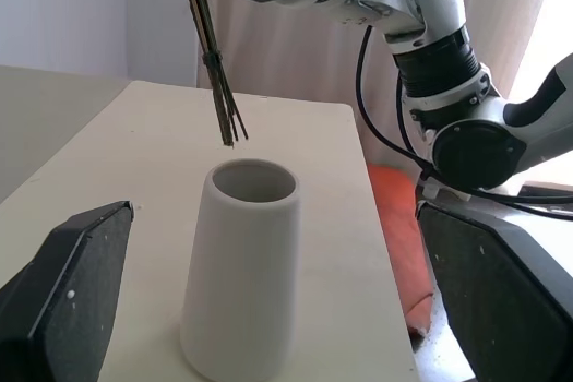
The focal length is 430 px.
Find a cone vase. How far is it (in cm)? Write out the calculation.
Position in the image: (241, 271)
Edge pixels: (190, 265), (295, 279)
Apparent span = sqrt((295 - 190)^2 + (279 - 265)^2) = 106 px
True span: about 6.6 cm
Depth = focal length * true span / apparent span = 430 * 6.6 / 106 = 26.8 cm
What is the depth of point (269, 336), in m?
0.275
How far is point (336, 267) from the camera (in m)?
0.395
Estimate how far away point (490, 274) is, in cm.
7.5
